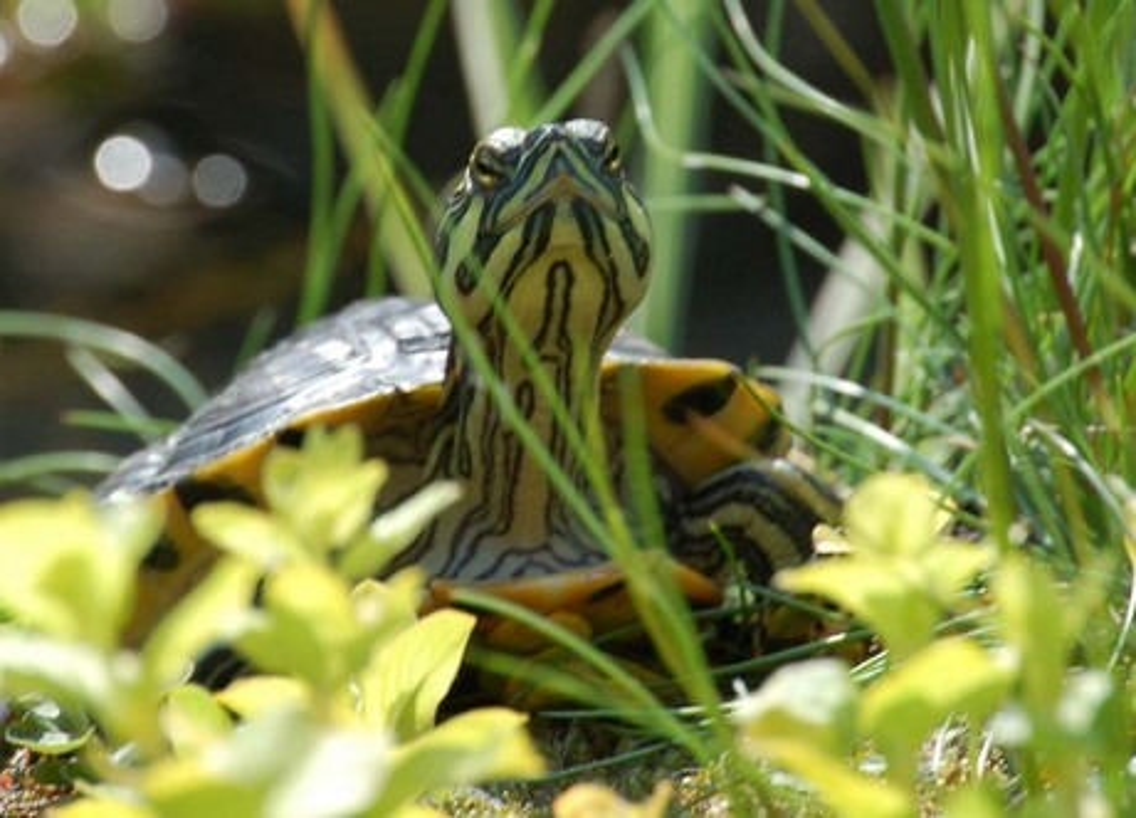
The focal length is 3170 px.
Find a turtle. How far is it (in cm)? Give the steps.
Pixel: (512, 401)
Edge pixels: (97, 490), (771, 394)
Apparent size = √((771 - 97)² + (490 - 394)²) = 681 px
True size ≈ 15.0 cm
Distance = focal length × true size / apparent size = 3170 × 15.0 / 681 = 69.8 cm
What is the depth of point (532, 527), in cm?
69.8
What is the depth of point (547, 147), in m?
0.656
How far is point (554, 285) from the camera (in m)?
0.665
